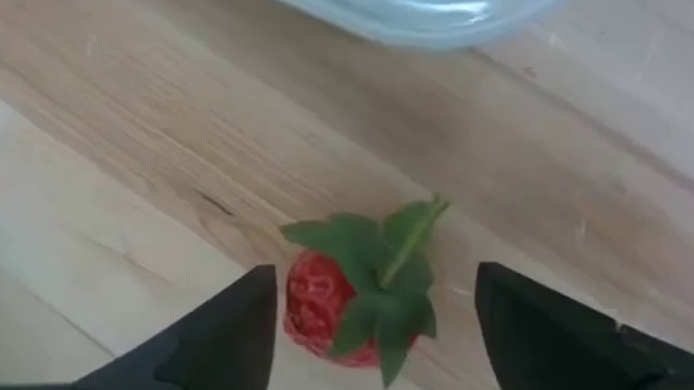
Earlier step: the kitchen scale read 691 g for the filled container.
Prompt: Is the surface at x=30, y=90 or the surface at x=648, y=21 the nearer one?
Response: surface at x=648, y=21

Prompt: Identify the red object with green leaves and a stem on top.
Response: It is a strawberry.

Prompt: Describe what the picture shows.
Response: A red strawberry with a green leafy top lies on a light wooden surface between two black gripper fingers, with part of a pale, shiny container at the top edge.

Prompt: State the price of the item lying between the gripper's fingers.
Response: I can't tell its price from the photo.

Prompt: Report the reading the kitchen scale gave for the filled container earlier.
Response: 691 g

